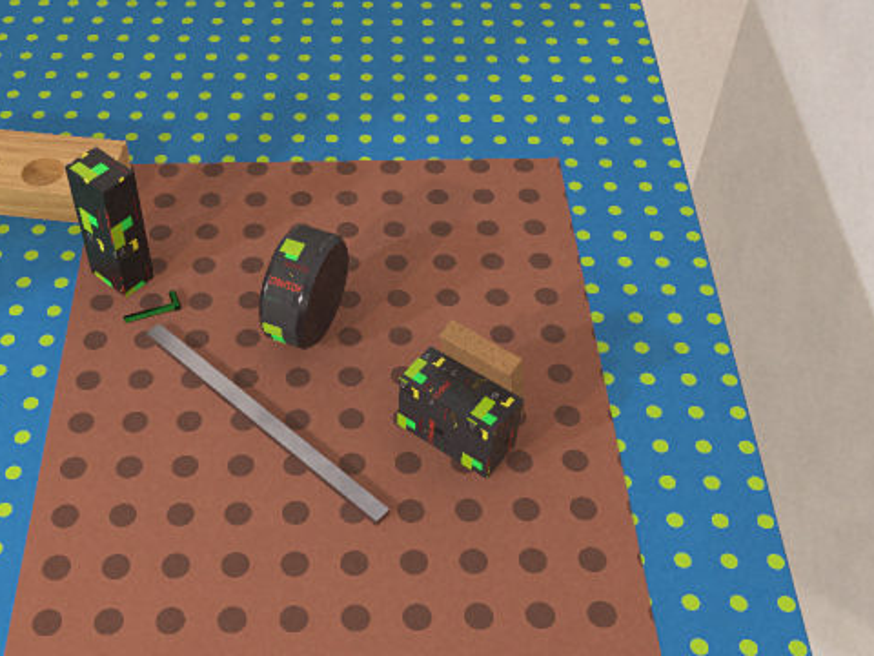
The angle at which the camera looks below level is 49°.
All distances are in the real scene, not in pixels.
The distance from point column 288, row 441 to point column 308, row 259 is 12.4 cm.
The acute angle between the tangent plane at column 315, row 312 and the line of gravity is 0°.
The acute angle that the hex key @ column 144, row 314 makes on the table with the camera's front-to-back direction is 63°.
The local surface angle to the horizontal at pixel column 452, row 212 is 0°.
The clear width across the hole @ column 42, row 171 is 3.5 cm.
